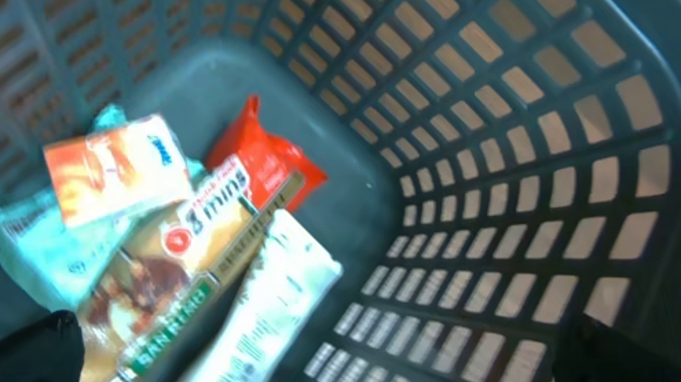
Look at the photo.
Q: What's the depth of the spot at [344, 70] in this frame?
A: 32.9 centimeters
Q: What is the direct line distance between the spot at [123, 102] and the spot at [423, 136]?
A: 21.8 centimeters
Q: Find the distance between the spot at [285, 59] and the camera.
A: 35.3 centimeters
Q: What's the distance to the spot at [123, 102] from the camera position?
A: 30.6 centimeters
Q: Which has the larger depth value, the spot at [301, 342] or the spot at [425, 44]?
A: the spot at [301, 342]
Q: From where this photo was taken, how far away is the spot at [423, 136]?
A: 33.5 centimeters
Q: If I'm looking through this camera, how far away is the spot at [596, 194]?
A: 23.4 centimeters
